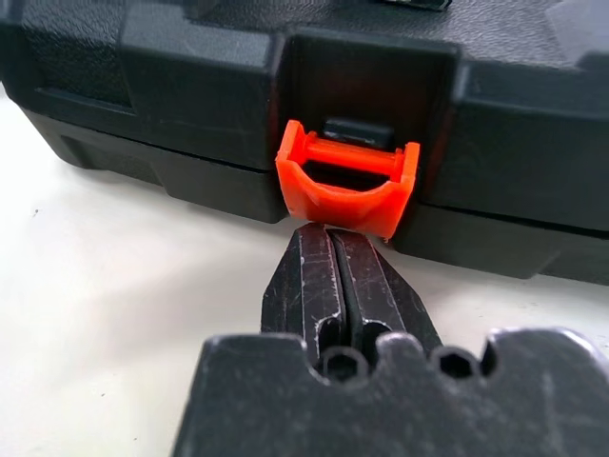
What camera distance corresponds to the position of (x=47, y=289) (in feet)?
0.34

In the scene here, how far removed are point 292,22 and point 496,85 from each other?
0.138 ft

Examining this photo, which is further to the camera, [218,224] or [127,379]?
[218,224]

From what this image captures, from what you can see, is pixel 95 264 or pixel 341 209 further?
pixel 95 264

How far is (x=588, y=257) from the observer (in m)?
0.09

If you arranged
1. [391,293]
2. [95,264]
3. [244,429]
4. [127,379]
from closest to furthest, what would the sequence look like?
[244,429]
[391,293]
[127,379]
[95,264]

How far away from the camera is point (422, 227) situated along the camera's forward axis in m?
0.09

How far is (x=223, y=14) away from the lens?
8.0cm

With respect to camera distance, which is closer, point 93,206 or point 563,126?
point 563,126

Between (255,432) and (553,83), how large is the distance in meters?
0.07

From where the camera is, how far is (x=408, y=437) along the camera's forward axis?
0.04 m

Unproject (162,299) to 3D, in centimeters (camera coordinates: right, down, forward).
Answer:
(-3.7, 2.0, 10.1)

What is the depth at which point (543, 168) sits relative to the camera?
0.07m

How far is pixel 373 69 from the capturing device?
75mm

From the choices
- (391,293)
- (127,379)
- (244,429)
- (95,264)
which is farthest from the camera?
(95,264)

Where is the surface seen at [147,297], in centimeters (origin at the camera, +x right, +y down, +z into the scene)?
(-4.2, 1.9, 10.1)

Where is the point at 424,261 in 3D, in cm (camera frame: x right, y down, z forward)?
(3.5, 1.0, 10.6)

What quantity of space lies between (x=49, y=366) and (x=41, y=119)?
70 millimetres

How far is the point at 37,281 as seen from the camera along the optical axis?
0.10m

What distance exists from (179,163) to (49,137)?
0.173 feet

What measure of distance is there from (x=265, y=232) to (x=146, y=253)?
1.39 inches

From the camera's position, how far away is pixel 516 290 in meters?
0.10
